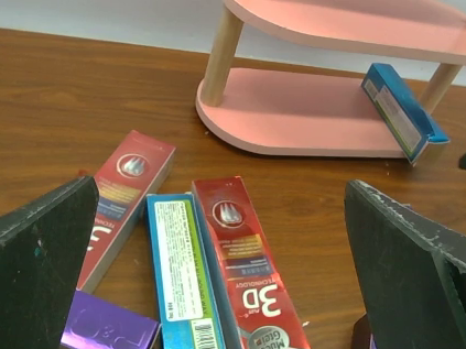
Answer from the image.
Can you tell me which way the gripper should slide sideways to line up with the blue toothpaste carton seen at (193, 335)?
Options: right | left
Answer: left
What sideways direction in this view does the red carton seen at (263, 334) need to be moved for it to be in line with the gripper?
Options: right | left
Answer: left
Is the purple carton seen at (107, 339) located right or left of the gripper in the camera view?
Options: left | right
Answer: left
